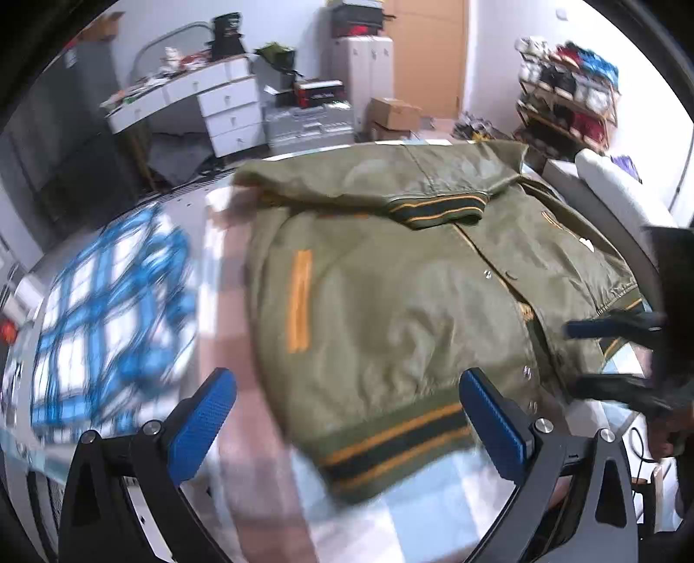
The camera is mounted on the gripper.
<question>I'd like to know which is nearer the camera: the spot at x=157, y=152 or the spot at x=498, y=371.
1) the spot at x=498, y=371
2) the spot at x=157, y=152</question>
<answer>1)</answer>
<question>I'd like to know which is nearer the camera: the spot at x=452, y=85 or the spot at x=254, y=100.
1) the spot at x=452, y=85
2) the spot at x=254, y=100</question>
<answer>2)</answer>
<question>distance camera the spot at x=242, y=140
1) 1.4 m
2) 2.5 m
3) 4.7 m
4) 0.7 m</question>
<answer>1)</answer>
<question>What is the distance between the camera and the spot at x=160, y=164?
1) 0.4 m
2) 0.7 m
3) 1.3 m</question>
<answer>3)</answer>
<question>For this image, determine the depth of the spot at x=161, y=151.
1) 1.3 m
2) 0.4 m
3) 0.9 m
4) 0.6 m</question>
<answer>1)</answer>
